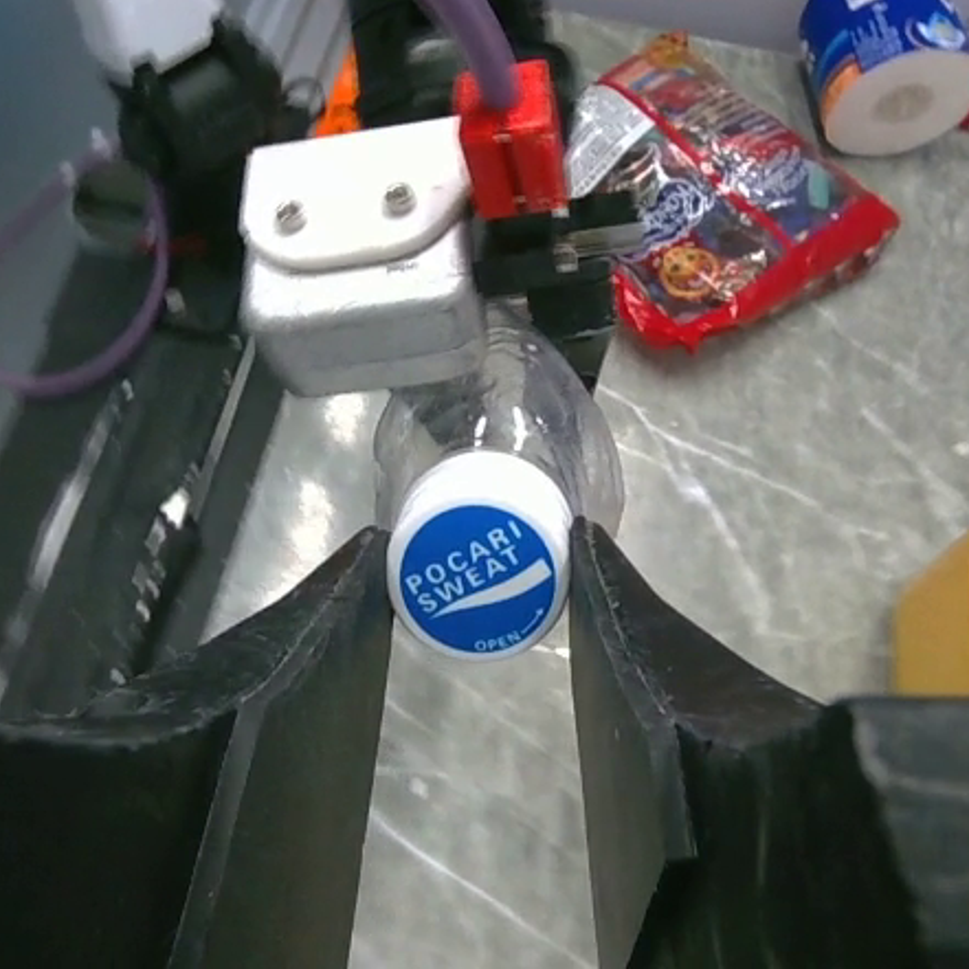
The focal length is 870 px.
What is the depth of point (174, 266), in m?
0.556
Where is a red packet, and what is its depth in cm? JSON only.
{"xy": [752, 223], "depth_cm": 55.7}
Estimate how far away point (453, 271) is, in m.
0.150
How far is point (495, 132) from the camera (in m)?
0.134
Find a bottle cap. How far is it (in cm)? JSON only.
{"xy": [480, 541], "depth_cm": 13.2}
